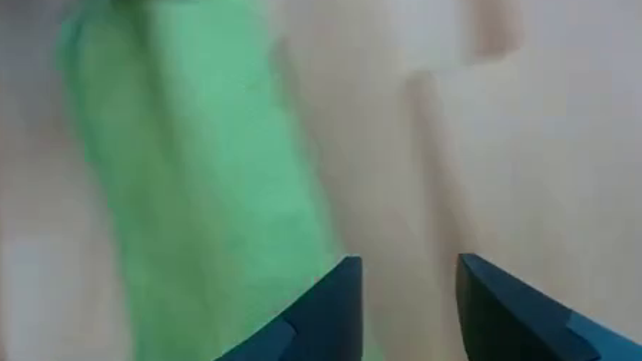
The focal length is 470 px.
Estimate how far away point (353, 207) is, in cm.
17.7
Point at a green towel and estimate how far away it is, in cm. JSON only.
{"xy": [185, 121], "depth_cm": 18.2}
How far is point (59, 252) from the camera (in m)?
0.192
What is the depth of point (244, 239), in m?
0.176
